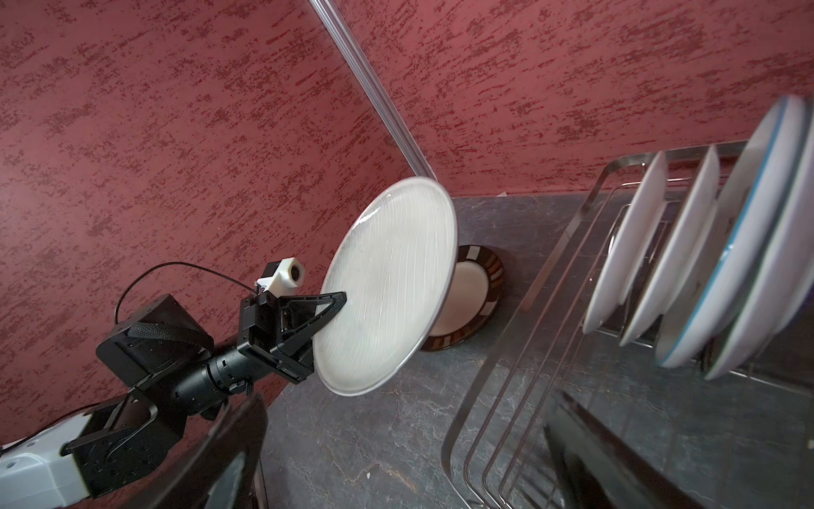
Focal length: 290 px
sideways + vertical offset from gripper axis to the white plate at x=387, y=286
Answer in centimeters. The in-plane displacement from the gripper axis to the white plate at x=387, y=286 amounts to 1.6cm to the left and 6.7cm down.
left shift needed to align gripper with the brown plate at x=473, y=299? No
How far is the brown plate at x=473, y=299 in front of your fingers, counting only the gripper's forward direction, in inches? About 13.2in, forward only.
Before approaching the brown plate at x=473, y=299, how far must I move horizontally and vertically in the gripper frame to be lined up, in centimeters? In gripper coordinates, pointing the fingers straight at the brown plate at x=473, y=299 calls for a shift of 11.8cm to the right and 19.8cm down.
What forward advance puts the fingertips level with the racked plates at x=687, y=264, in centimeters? Looks like 12.7cm.
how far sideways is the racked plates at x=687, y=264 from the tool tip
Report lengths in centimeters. For the racked plates at x=687, y=264: 21.5cm to the right.
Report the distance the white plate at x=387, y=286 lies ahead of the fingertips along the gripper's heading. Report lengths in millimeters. 172mm in the pointing direction.
